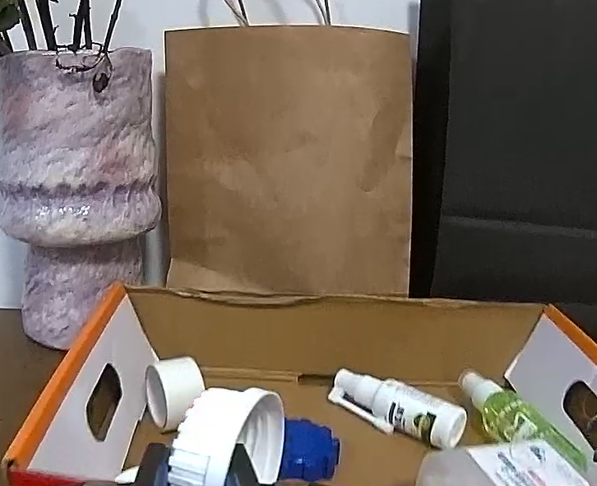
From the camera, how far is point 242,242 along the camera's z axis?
0.511 meters

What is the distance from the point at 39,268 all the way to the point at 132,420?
0.572 feet

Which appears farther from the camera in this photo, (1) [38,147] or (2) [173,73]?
(2) [173,73]

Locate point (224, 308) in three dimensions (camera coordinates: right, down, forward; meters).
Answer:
(-0.054, 0.047, 0.441)

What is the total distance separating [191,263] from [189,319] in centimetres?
9.4

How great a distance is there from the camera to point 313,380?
0.459 m

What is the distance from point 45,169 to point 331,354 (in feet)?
0.829

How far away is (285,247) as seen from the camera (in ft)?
1.658

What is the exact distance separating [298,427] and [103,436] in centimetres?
11.7

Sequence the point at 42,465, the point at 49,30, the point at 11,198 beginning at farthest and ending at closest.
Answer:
the point at 11,198, the point at 49,30, the point at 42,465

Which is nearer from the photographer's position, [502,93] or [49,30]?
[49,30]

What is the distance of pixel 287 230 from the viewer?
50.3cm

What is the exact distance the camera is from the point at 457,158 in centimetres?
45.7

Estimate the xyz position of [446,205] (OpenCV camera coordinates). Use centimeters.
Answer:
(11.5, -3.0, 46.3)

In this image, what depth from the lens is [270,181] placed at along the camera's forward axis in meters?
0.499

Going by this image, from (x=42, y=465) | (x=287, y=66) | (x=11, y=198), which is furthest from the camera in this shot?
(x=287, y=66)

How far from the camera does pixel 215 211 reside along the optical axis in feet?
1.679

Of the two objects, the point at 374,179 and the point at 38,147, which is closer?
the point at 38,147

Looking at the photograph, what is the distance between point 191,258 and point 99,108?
0.527 ft

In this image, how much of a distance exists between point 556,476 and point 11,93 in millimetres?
436

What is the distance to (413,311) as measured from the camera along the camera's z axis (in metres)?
0.449

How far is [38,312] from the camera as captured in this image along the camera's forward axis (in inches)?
18.63

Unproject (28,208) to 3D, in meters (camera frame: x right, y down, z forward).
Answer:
(-0.201, -0.029, 0.429)
